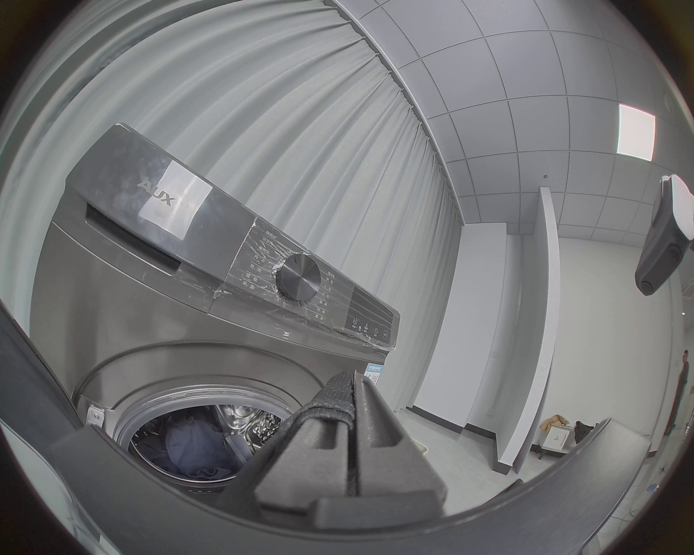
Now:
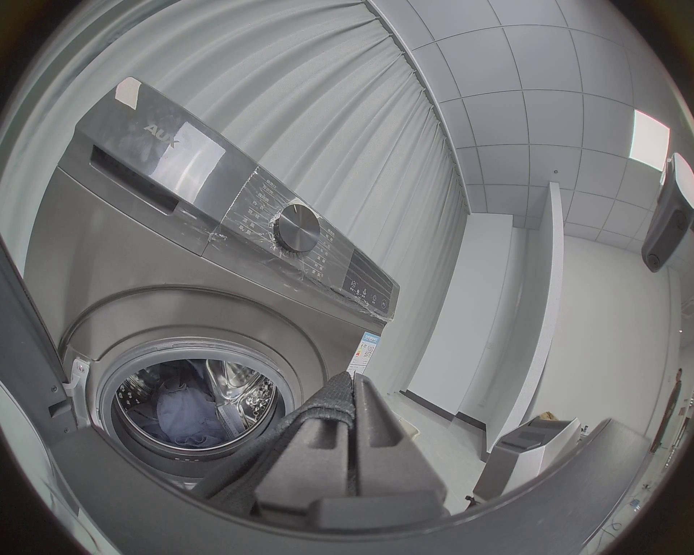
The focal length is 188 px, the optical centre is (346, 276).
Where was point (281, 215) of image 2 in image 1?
[282, 265]
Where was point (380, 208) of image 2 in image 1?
[375, 229]
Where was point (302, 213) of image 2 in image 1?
[303, 262]
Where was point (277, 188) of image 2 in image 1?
[276, 238]
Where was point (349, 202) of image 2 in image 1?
[345, 226]
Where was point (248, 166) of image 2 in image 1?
[246, 219]
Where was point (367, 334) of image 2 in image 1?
[371, 365]
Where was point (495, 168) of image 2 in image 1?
[485, 179]
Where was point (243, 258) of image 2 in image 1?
[248, 311]
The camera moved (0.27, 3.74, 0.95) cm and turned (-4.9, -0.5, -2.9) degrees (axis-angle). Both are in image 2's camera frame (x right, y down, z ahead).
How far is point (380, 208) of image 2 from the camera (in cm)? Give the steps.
Match in image 1: (375, 229)
Lens distortion: small
With the camera's turn undone = (375, 229) rotated by (4.9, 0.5, 2.9) degrees = (380, 213)
Shift in y = 213 - 208 = 5 px, too small to triangulate
Depth by eye: about 114.3 cm
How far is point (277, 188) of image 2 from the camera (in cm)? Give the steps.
Match in image 1: (276, 238)
Lens distortion: too large to triangulate
Depth by eye: about 20.8 cm
